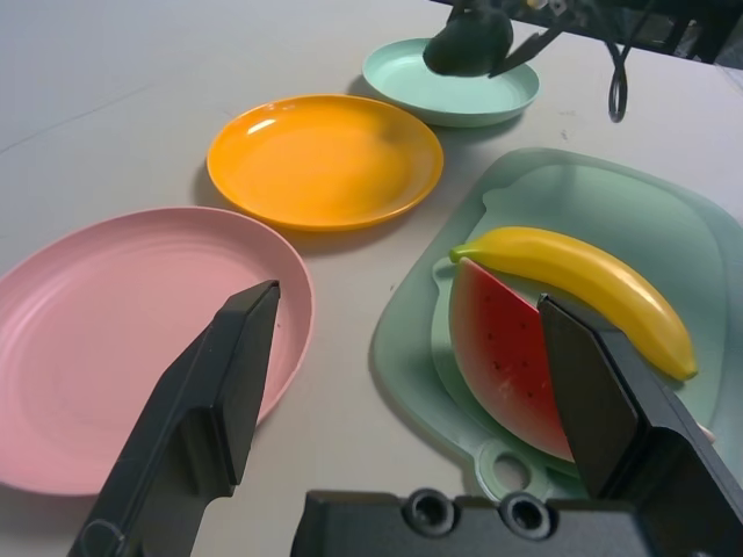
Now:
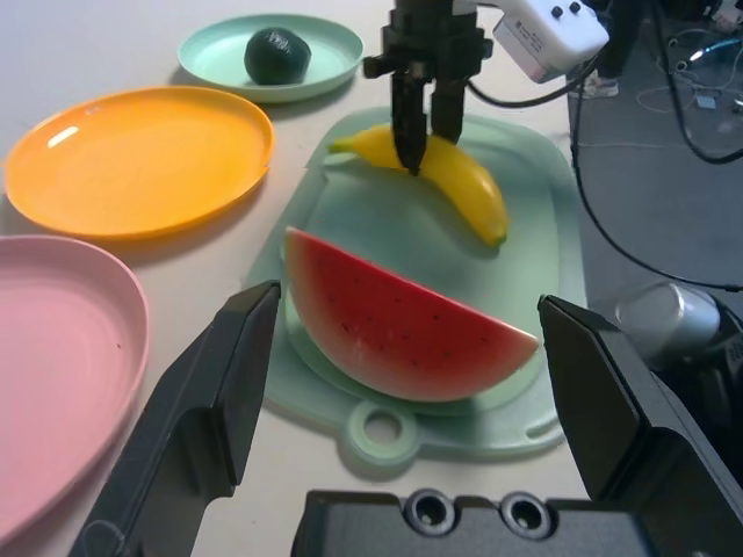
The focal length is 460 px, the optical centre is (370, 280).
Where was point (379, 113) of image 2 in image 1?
[544, 154]
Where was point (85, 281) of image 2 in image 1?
[259, 260]
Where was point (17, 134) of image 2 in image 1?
[221, 118]
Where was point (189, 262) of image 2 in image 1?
[347, 263]
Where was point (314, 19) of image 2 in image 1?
hidden
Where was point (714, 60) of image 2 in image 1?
out of view
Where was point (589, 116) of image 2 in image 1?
out of view
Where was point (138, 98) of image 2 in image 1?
[325, 101]
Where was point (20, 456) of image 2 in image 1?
hidden
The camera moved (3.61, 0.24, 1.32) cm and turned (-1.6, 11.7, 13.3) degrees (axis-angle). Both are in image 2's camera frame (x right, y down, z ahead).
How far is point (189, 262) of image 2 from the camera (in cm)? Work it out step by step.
In image 1: (347, 263)
Lens distortion: small
Corrected for the turn = (347, 263) rotated by (1.6, -11.7, -13.3) degrees = (246, 267)
Disparity in x = 246 - 189 = 57 px
Pixels from centre = 246 - 370 = -124 px
Depth = (focal length * move right - pixels from centre * move ahead) / disparity = (460 * 3.61 - (-124) * 1.32) / 57 = (1660.6 - (-163.68)) / 57 = 1824.28 / 57 = 32.0 cm
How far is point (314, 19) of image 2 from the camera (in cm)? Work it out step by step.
In image 1: hidden, so can't triangulate
Depth: about 55.7 cm
